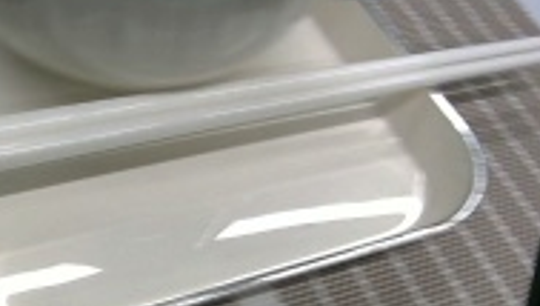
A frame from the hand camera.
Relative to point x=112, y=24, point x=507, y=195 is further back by 69 millimeters.
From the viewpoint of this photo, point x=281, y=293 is 164 millimeters away.
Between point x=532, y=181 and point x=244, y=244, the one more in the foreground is point x=244, y=244.
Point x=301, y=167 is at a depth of 191 millimeters.
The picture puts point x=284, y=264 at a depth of 167 millimeters.
